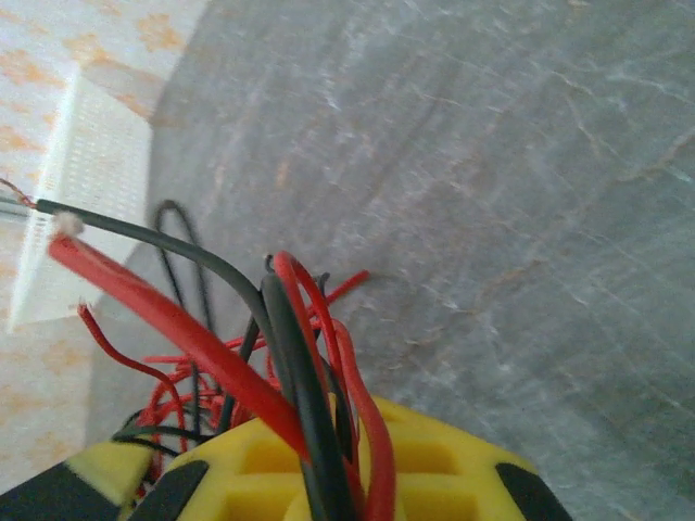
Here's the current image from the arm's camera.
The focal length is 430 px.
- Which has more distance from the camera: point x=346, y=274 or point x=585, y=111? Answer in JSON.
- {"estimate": "point x=346, y=274"}
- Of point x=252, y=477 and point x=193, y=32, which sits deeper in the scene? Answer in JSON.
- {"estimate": "point x=193, y=32"}
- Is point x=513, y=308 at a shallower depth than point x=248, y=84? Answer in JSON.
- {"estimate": true}
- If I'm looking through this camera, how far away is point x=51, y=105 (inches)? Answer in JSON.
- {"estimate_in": 23.5}
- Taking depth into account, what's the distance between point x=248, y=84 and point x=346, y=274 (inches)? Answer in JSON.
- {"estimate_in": 9.2}
